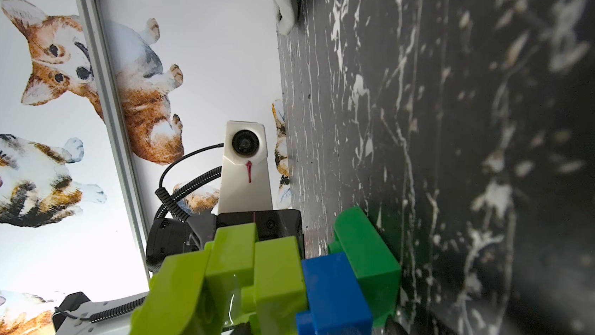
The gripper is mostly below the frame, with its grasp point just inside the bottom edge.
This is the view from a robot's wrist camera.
[request] In image space from the wrist cam, does the gripper go up or down toward the blue brick near [335, 313]?
[reply] up
[request] How far must I translate sideways so my jaws align with the blue brick near [335, 313]? Measure in inches.
[reply] 0.2 inches right
